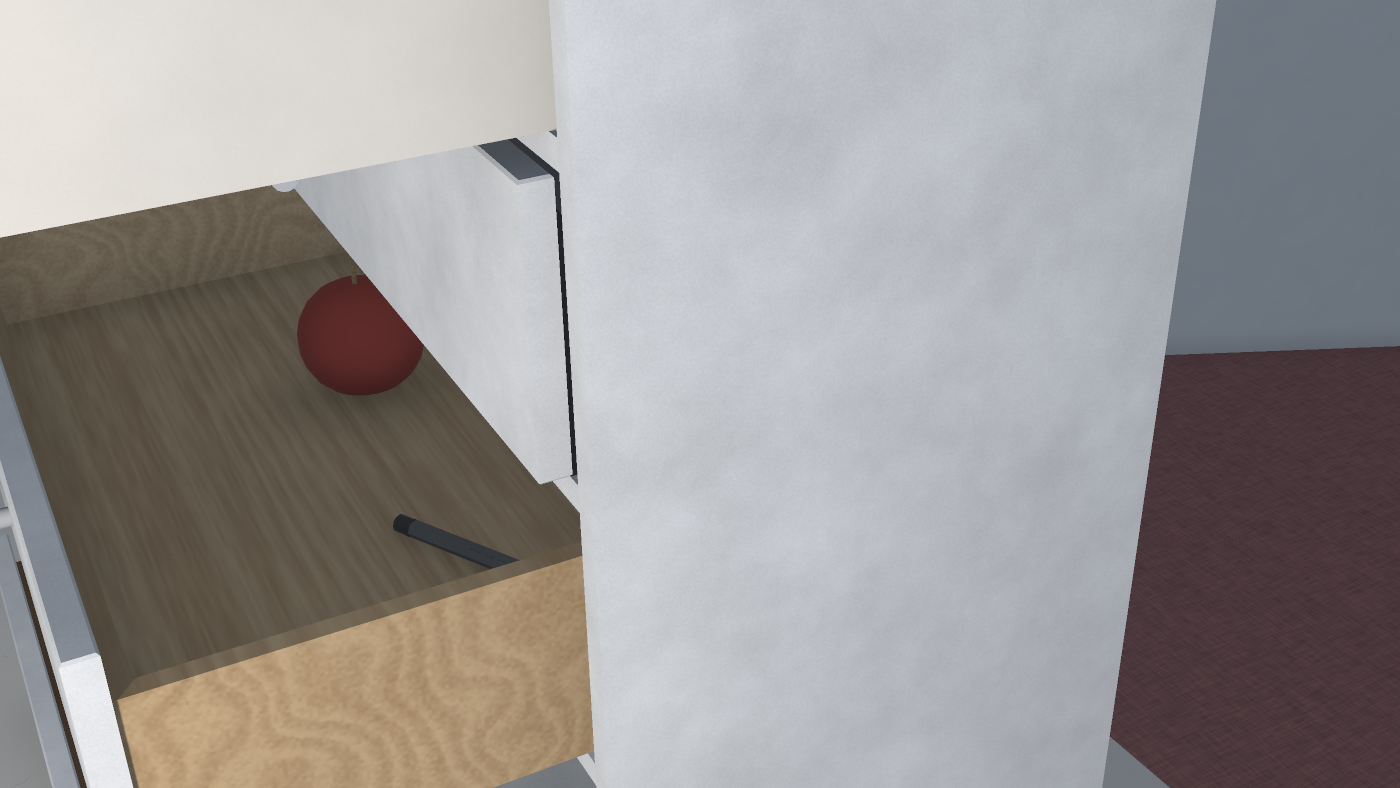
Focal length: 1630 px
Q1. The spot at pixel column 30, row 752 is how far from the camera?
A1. 98.2 cm

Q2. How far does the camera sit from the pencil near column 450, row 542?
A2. 70.6 cm

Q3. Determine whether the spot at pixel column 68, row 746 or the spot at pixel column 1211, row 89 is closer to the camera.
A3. the spot at pixel column 68, row 746

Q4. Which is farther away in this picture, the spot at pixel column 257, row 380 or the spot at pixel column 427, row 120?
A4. the spot at pixel column 257, row 380

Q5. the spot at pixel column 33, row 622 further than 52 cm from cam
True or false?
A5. true

